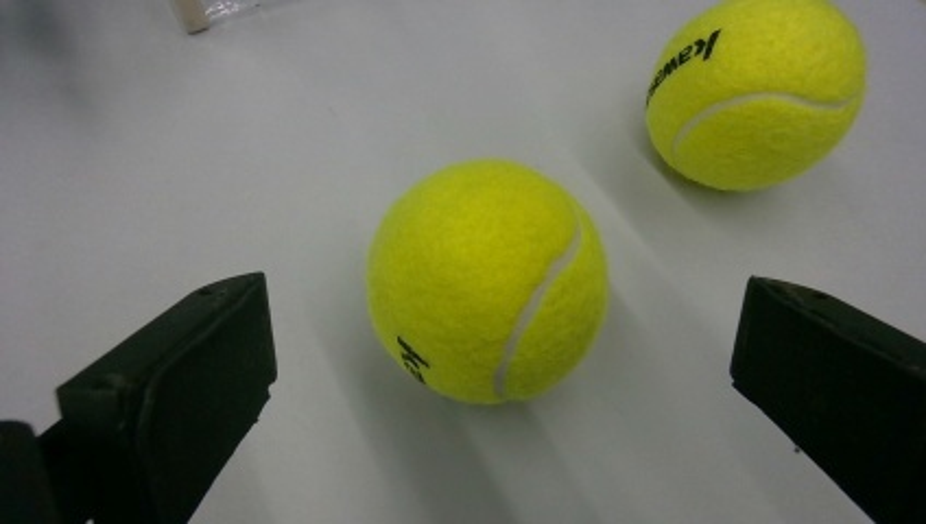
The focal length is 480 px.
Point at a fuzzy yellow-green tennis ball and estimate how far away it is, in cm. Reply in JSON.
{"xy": [488, 269], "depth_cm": 10.3}
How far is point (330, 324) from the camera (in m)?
0.161
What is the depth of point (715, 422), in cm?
15.0
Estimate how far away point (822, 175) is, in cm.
19.4
